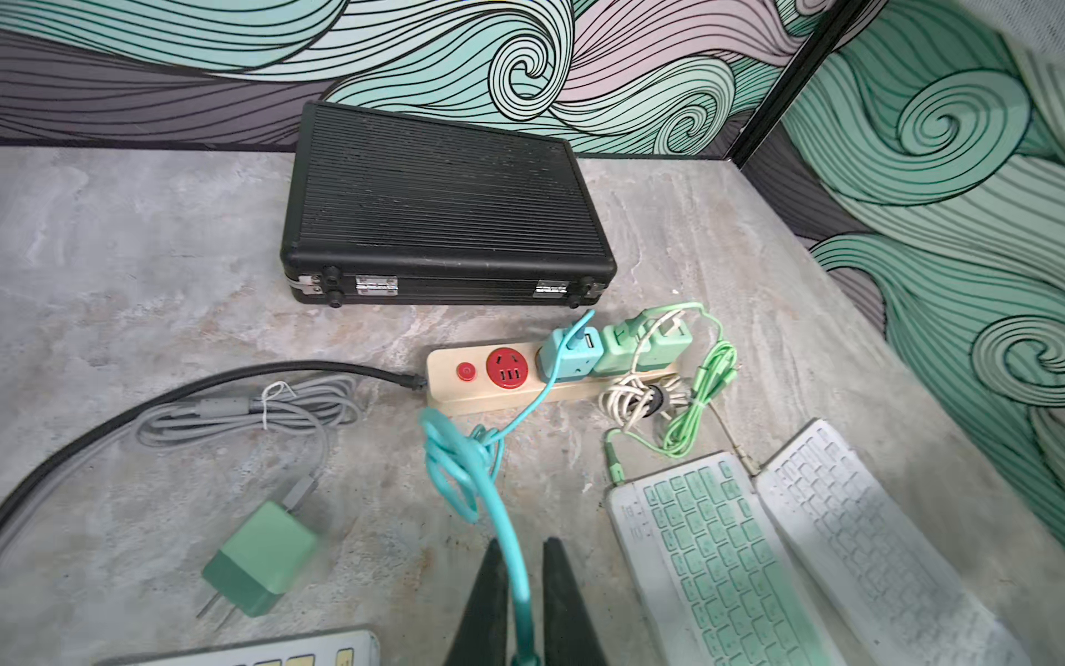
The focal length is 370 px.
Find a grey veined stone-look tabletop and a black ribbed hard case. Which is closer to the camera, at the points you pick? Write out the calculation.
Grey veined stone-look tabletop: pixel (145, 231), depth ~ 32.6 cm
Black ribbed hard case: pixel (439, 190), depth ~ 35.9 cm
Compare the depths: 32.6 < 35.9
Closer: grey veined stone-look tabletop
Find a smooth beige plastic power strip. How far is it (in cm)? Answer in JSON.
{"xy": [447, 370], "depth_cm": 30.5}
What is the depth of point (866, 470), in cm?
40.0
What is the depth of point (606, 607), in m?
0.272
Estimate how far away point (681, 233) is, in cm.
54.1
